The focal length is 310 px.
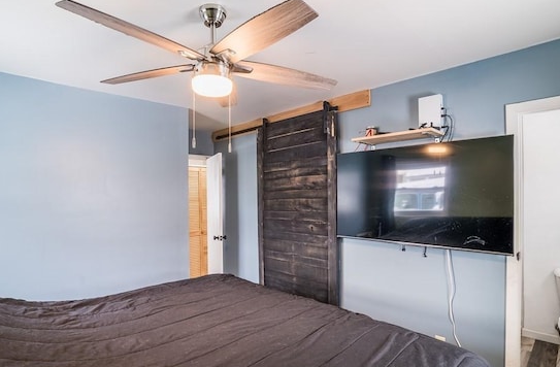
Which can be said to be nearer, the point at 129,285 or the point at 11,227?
the point at 11,227

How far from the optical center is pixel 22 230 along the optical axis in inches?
91.0

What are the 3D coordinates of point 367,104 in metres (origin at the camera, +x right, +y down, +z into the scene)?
(0.80, -0.72, 2.90)

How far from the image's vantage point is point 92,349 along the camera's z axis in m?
1.30

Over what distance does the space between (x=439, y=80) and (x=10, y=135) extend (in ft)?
11.2

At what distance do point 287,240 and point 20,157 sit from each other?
256cm

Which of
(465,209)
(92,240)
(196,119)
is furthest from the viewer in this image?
(196,119)

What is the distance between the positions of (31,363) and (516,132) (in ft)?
9.82

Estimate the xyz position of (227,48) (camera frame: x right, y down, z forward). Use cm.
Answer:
(-24, -61, 142)

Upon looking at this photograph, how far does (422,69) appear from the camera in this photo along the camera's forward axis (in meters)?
2.47

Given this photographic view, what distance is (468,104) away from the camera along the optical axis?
7.80 ft

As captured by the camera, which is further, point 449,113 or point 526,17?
point 449,113

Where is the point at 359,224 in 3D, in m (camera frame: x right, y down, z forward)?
(0.71, 0.37, 2.79)

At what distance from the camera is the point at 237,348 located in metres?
1.36

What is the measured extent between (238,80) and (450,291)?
2382 mm

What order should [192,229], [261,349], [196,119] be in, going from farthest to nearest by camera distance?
[192,229]
[196,119]
[261,349]

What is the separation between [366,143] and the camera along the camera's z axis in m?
2.84

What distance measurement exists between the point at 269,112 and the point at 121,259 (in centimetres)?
223

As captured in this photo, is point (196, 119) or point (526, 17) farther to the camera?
point (196, 119)

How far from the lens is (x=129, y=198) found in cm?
291

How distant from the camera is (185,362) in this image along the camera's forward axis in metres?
1.24

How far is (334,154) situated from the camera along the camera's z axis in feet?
9.94

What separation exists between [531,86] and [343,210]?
1592mm
